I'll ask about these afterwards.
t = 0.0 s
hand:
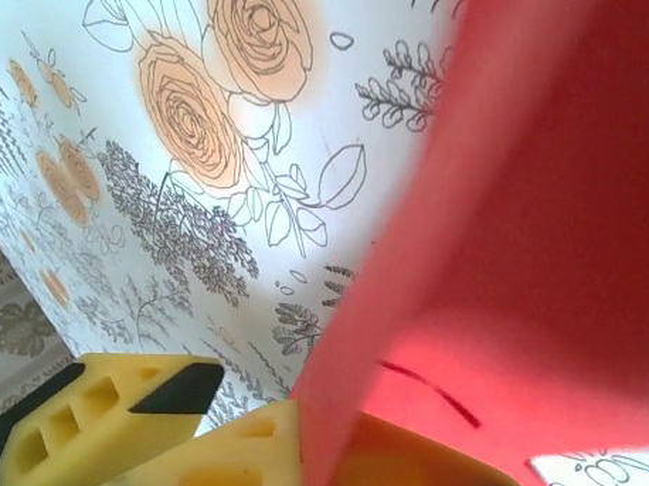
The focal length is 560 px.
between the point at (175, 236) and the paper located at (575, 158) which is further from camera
The point at (175, 236).
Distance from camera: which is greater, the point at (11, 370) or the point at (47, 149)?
The point at (11, 370).
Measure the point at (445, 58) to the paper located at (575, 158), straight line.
Roughly 2.2 cm.
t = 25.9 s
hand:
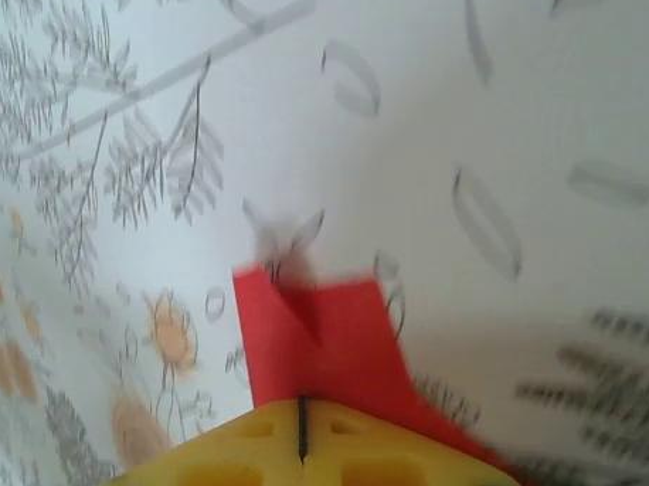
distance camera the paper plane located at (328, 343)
Roughly 8.7 cm.
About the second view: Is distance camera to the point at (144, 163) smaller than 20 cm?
Yep.
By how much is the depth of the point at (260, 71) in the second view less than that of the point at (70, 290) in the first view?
30.2 cm.
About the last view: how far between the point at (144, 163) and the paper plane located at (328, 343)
Roughly 5.4 cm.
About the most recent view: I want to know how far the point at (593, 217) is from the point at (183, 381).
Roughly 9.8 cm.
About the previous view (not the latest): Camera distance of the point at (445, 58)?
Roughly 7.5 cm.
